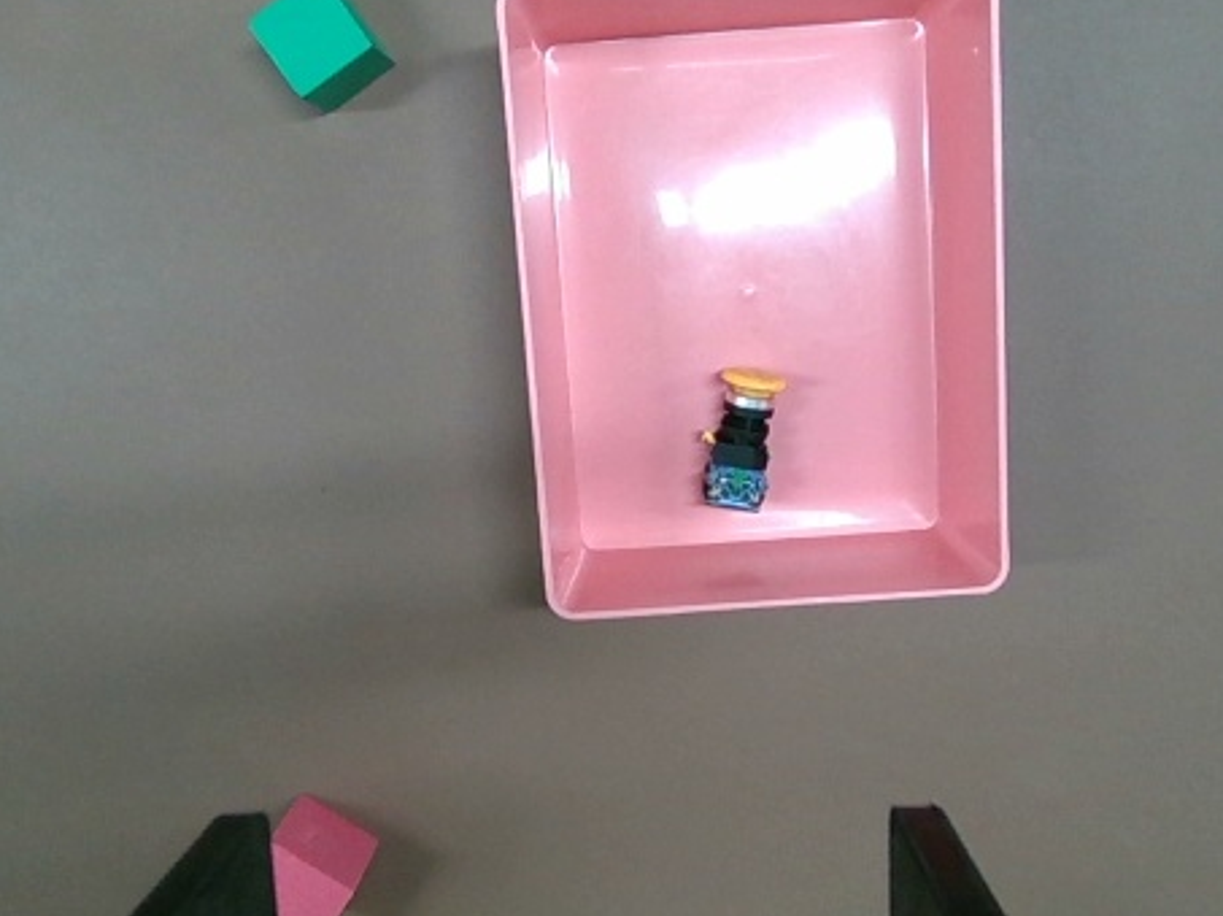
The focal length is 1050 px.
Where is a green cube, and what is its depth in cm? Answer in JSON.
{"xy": [317, 36], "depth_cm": 55.0}
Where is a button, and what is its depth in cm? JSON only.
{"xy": [746, 444], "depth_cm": 60.3}
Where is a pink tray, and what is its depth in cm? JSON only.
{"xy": [538, 309], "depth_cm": 55.3}
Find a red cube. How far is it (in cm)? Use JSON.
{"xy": [325, 876], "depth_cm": 63.0}
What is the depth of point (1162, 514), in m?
0.636
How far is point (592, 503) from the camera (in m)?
0.640
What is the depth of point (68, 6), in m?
0.595
